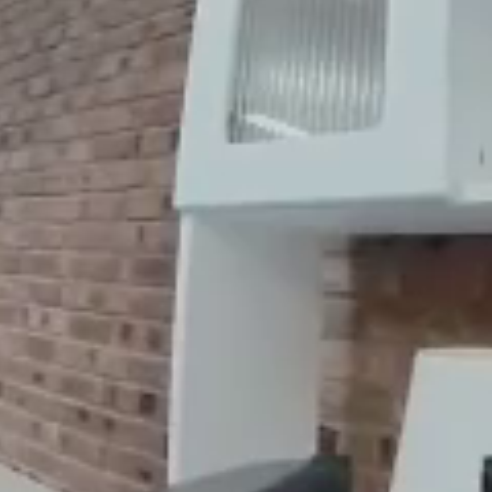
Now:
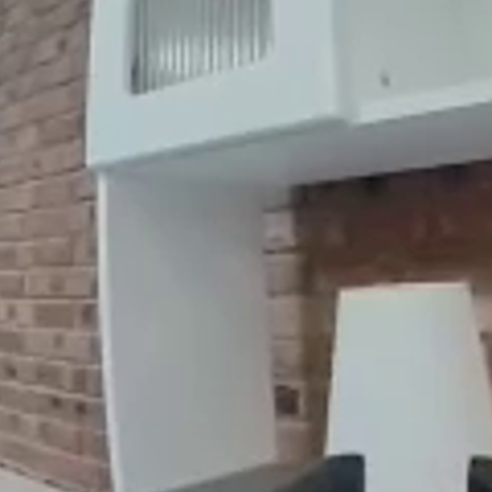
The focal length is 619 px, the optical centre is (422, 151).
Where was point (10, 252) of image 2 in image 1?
[49, 260]
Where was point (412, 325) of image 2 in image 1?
[486, 392]
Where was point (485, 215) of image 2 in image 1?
out of view
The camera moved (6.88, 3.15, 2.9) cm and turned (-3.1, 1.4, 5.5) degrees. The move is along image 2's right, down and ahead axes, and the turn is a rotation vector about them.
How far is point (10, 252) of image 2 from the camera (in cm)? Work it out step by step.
In image 1: (49, 260)
Lens distortion: too large to triangulate
Depth by eye ≈ 115.3 cm
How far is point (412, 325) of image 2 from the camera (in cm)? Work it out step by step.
In image 1: (486, 392)
Lens distortion: too large to triangulate
Depth by eye ≈ 47.4 cm
